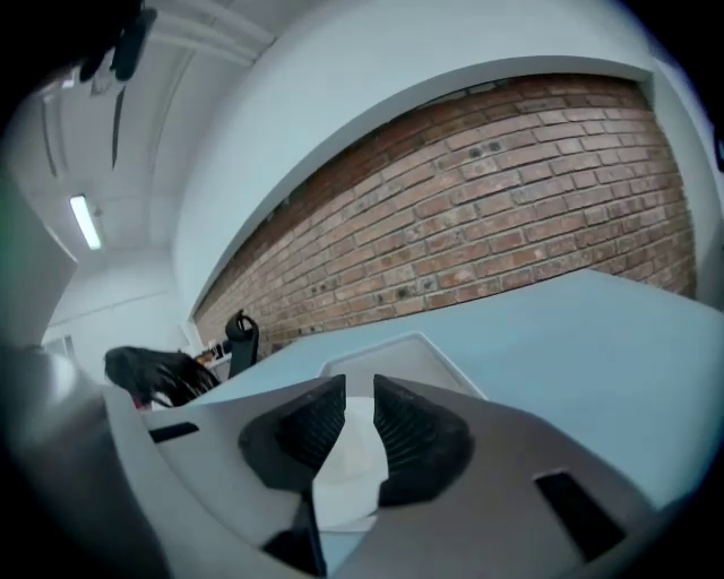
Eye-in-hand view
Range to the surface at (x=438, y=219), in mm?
495 millimetres

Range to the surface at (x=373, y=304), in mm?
668 millimetres

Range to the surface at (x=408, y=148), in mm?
473 millimetres

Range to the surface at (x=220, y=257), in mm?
998 millimetres

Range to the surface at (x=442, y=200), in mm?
474 millimetres

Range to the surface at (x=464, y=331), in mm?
340 millimetres

